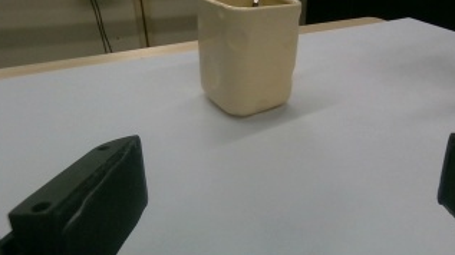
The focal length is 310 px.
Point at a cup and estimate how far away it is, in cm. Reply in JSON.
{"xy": [247, 52], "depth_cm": 27.4}
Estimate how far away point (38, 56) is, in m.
1.25
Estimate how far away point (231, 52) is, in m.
0.27
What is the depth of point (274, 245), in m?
0.20
